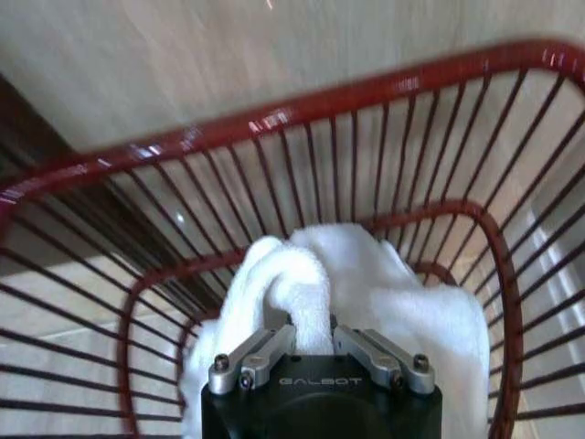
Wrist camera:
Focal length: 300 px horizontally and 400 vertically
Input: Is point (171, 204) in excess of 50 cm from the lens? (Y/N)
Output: N
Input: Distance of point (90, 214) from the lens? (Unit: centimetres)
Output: 29.1 cm
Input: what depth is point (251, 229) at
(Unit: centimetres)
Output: 36.6 cm
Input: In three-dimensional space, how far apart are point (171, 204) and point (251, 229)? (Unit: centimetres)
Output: 9.5 cm
